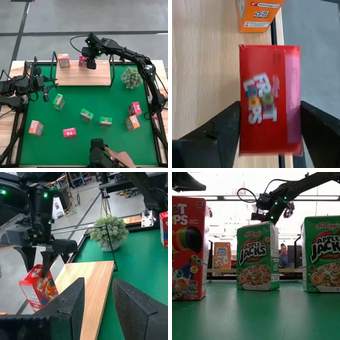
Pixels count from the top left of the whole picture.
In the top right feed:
1. How far away does the red cereal box at pixel (x=270, y=100) sit from the point where this was shot?
0.092m
2. In the gripper frame, what is the left/right and up/down move toward the red cereal box at pixel (x=270, y=100)?
0.004m to the left, then 0.013m up
